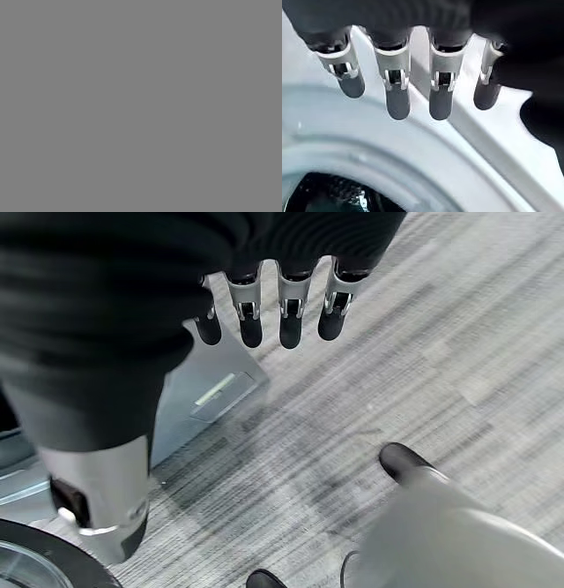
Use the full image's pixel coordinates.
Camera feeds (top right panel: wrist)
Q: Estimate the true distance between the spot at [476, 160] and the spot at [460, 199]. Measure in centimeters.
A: About 3.7 centimeters
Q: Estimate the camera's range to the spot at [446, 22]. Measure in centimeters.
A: About 8.6 centimeters
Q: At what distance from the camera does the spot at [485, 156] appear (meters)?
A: About 0.222 meters
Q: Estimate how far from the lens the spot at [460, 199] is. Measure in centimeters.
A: About 23.5 centimeters
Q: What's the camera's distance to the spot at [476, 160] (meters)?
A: About 0.226 meters
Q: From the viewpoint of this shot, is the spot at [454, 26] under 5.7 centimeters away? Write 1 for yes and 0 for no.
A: 0
